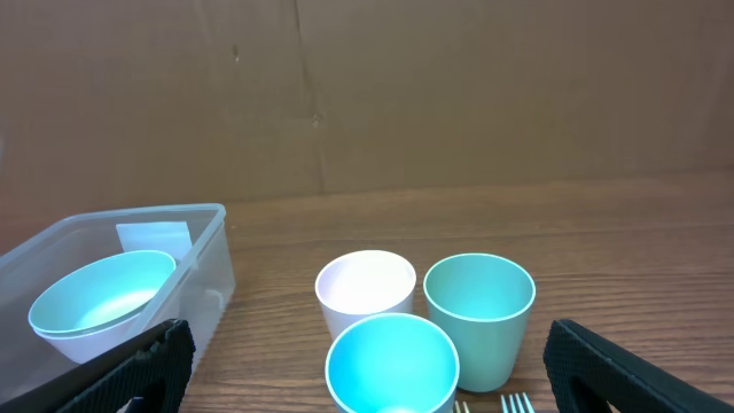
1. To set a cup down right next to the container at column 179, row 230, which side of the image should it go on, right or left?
left
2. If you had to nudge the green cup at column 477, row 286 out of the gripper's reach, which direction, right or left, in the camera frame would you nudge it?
right
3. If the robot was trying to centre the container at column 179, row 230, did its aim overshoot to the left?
no
